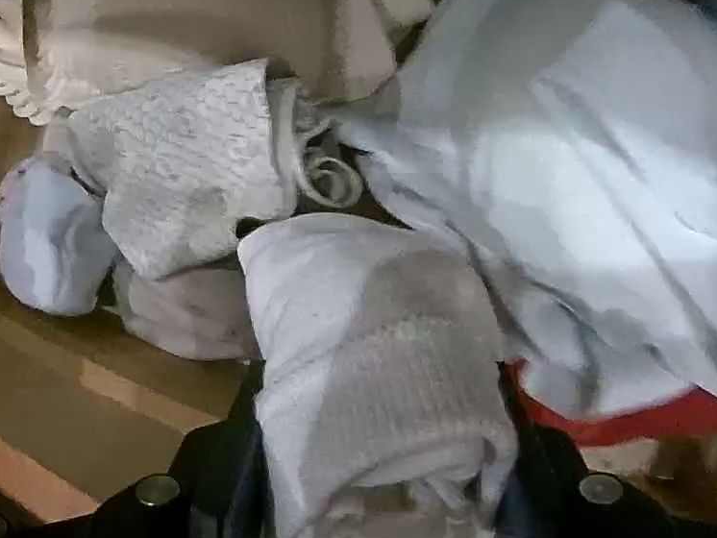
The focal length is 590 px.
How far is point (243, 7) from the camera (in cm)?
19.7
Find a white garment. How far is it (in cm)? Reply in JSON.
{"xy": [389, 434], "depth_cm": 8.8}
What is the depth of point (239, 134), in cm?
17.9
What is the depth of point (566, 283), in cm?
16.4
